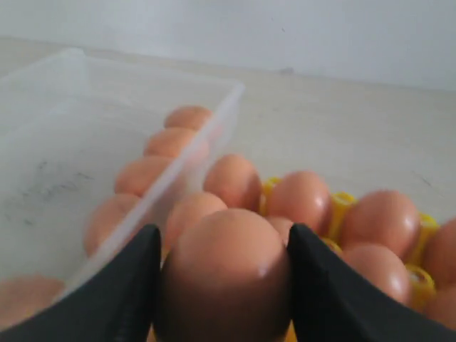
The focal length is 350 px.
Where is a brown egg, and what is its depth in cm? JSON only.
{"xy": [225, 288], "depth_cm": 8.7}
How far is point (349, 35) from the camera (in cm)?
48.2
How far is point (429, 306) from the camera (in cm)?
16.7
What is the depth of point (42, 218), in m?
0.29
